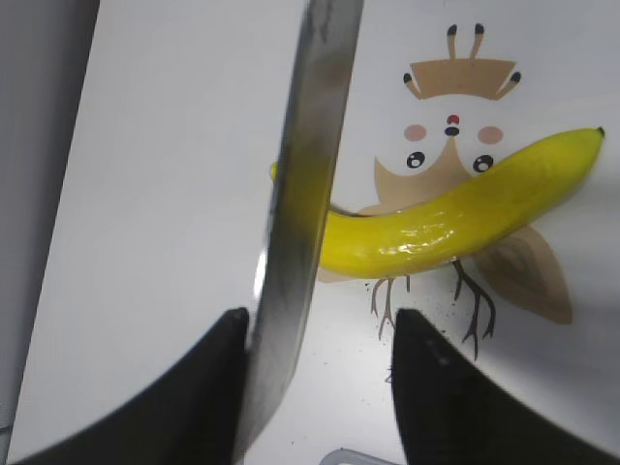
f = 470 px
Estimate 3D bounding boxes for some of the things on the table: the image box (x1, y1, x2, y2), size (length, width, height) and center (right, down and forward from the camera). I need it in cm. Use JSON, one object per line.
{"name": "yellow banana", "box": [321, 128, 604, 278], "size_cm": [15.4, 4.5, 3.7], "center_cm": [8.2, -1.0, 25.9]}

